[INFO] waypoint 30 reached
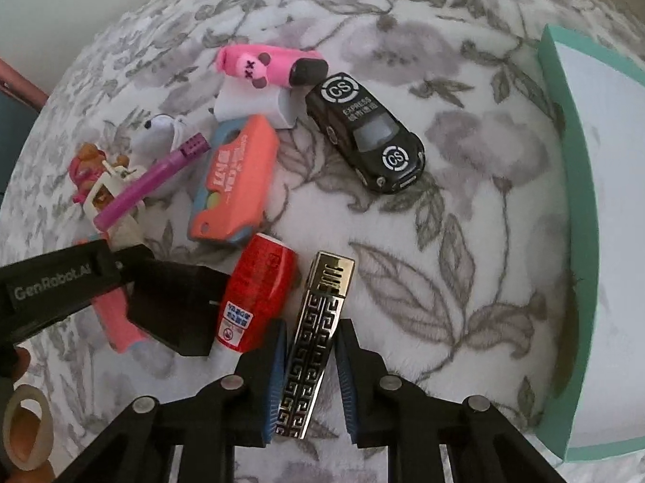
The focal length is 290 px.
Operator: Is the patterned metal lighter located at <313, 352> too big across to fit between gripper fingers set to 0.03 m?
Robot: no
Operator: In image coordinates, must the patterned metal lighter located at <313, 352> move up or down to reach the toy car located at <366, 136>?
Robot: up
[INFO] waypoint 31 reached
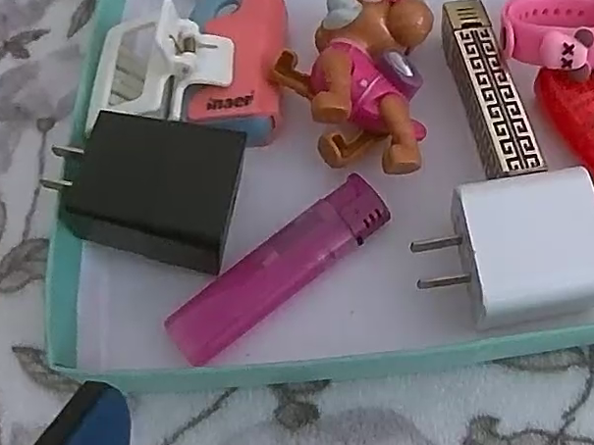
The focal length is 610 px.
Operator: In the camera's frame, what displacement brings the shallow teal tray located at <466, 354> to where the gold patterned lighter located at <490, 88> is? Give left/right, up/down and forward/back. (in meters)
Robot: right by 0.014 m; up by 0.081 m; forward by 0.038 m
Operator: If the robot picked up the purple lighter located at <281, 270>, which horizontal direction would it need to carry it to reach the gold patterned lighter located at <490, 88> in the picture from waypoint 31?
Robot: right
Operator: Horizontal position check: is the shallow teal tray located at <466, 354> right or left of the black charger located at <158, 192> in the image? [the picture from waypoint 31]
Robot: right
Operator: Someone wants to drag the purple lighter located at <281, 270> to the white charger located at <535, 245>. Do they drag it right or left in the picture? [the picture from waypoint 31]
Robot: right
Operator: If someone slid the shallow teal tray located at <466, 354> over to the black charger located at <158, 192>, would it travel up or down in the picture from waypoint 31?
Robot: up
